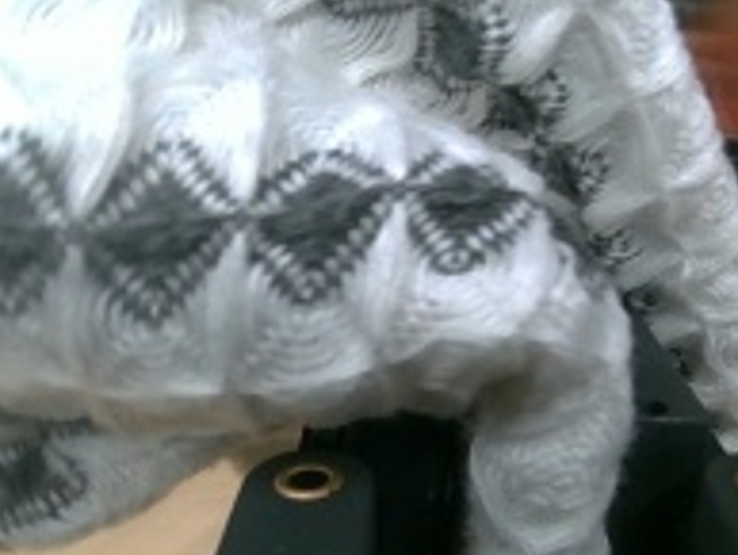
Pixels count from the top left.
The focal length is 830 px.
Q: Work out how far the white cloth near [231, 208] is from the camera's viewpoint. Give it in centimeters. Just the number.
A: 6.0
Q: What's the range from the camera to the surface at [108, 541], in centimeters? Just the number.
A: 15.5
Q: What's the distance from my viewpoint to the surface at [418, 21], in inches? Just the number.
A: 2.8
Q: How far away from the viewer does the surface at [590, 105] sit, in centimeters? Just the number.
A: 7.4
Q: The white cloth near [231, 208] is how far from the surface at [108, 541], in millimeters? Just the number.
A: 115
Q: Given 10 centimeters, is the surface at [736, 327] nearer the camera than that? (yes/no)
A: yes
